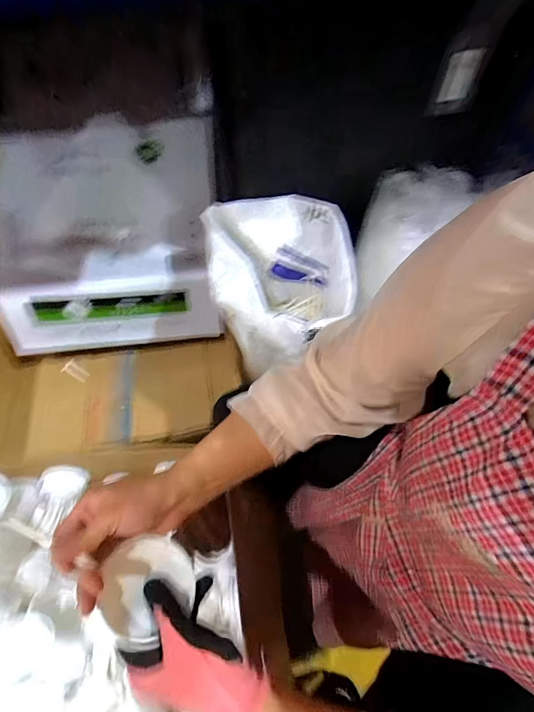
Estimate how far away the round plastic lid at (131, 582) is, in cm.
32.7
